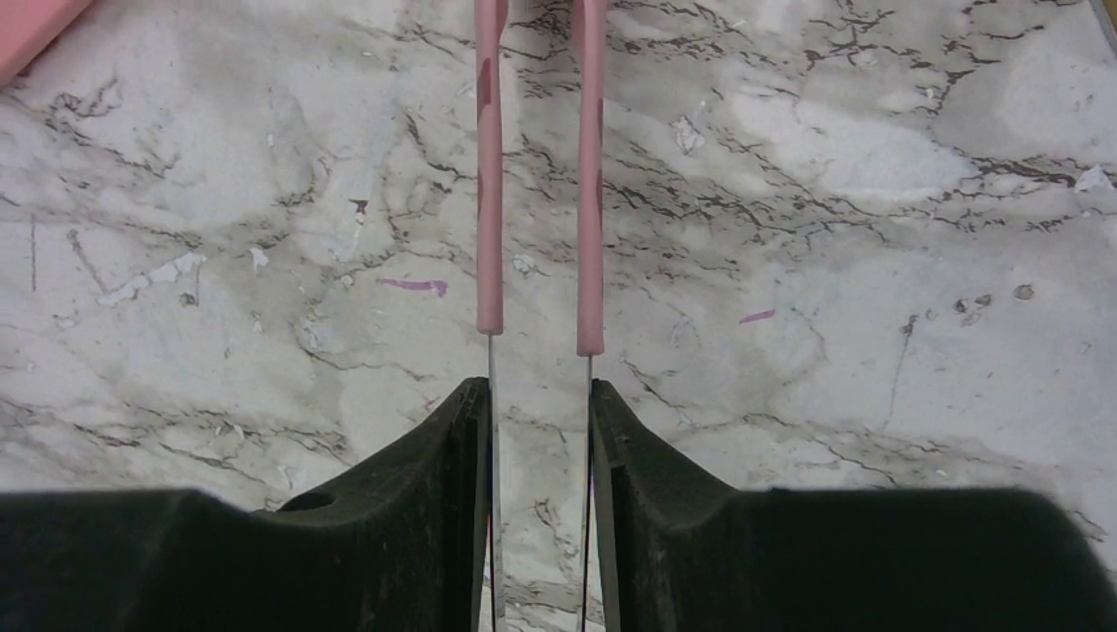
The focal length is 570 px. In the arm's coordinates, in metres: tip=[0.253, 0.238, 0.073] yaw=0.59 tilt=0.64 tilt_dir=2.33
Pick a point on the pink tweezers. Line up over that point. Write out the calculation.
Pink tweezers: pixel (490, 263)
Going straight down, the gripper lands at: (569, 331)
Error right in the image: about -0.007 m
Error up in the image: about 0.036 m
Image right, in the arm's axes = (cos(yaw), sin(yaw)) = (cos(0.59), sin(0.59)) = (0.831, 0.556)
Image up, in the arm's axes = (-sin(yaw), cos(yaw)) = (-0.556, 0.831)
Move = error right * image right + error up * image up = -0.007 * (0.831, 0.556) + 0.036 * (-0.556, 0.831) = (-0.026, 0.026) m
Goal = tip + move = (0.253, 0.238) + (-0.026, 0.026) = (0.227, 0.264) m
Distance to move = sqrt((-0.026)^2 + 0.026^2) = 0.037 m
Lined up before the move (within 0.02 m)? 0.037 >= 0.02, so no
